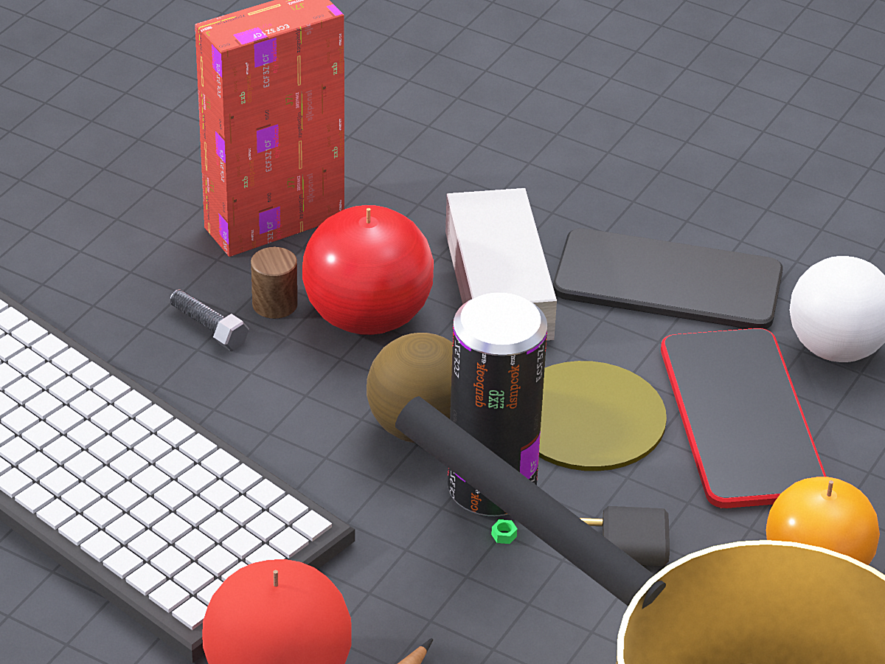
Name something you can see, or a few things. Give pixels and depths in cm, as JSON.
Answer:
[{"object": "cylinder", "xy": [274, 282], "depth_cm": 160.8}, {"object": "can", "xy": [498, 386], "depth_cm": 142.3}]

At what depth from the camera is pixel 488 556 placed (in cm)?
147.0

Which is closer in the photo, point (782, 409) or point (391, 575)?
point (391, 575)

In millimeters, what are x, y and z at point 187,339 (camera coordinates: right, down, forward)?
(-162, 4, 1610)

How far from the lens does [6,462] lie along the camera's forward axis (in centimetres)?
149.5

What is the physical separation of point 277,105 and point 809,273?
0.35 metres

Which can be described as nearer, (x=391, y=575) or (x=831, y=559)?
(x=831, y=559)

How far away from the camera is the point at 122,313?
1.63 m

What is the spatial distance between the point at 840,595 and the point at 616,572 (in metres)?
0.13

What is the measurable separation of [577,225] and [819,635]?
420mm

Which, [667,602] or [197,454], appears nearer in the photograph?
[667,602]

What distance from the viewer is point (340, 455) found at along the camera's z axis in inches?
60.31

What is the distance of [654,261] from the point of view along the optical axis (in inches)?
65.69

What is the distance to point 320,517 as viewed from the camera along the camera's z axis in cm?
146.7

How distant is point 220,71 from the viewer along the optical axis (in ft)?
5.18

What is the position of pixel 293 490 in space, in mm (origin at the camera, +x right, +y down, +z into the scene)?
(-87, 93, 1488)

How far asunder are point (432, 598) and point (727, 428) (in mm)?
227

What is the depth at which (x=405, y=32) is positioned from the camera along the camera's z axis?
1881 mm
